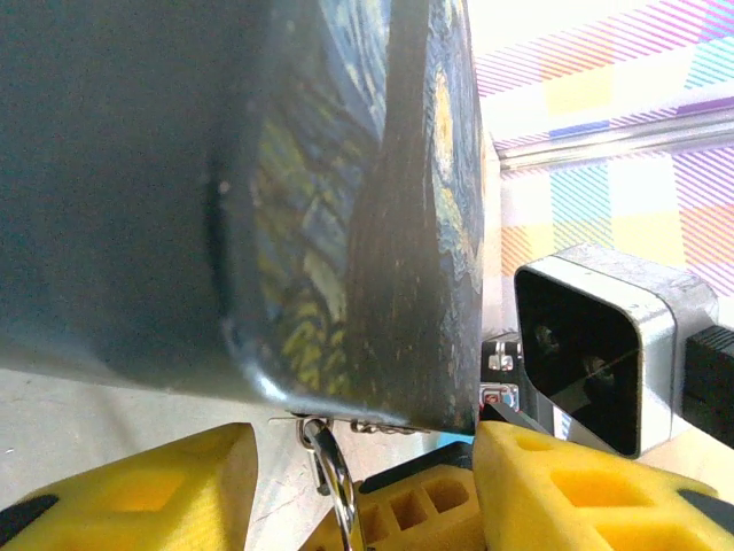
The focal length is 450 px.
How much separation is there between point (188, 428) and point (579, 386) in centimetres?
11.5

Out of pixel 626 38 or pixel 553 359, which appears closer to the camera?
pixel 553 359

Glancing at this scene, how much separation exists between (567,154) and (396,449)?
63.6 cm

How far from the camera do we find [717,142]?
0.666m

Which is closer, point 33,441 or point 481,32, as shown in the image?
point 33,441

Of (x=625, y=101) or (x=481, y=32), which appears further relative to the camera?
(x=625, y=101)

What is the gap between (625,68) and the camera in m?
0.585

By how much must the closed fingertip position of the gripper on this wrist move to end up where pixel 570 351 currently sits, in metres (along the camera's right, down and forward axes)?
(0.054, -0.016, 0.024)

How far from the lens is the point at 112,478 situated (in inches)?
2.71

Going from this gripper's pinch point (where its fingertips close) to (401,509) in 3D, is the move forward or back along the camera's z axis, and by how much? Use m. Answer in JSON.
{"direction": "forward", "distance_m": 0.031}

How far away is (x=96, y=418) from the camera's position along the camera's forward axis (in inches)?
4.50

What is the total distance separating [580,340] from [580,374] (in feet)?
0.035

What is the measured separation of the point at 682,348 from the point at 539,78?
24.23 inches

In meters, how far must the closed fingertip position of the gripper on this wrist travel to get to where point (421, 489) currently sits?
0.043

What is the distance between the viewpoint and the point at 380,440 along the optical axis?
266 millimetres

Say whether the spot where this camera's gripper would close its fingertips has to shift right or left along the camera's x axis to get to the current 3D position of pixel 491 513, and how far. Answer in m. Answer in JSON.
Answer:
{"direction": "right", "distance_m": 0.024}

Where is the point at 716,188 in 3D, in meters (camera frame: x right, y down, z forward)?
(0.524, -0.130, 0.656)

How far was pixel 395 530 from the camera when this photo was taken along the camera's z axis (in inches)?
4.53

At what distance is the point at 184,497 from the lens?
63 mm

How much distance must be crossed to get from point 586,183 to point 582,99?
0.147 metres

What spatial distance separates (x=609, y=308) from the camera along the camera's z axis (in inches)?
3.95

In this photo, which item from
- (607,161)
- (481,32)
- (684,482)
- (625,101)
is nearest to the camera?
(684,482)

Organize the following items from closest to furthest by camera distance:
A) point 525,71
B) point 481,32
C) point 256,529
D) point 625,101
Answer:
point 256,529
point 481,32
point 525,71
point 625,101

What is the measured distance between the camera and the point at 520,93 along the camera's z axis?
64.0cm

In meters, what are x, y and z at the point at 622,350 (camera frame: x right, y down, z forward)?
(0.059, 0.017, 0.102)

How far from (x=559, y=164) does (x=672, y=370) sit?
0.746m

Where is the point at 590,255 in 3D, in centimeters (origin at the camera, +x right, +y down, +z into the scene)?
(6.1, -0.6, 11.9)
